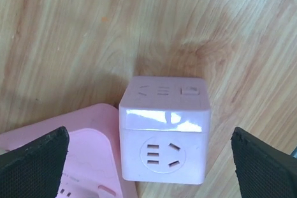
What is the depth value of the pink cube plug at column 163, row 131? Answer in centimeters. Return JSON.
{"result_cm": 17.6}
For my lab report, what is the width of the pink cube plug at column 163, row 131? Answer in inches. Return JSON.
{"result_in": 2.3}
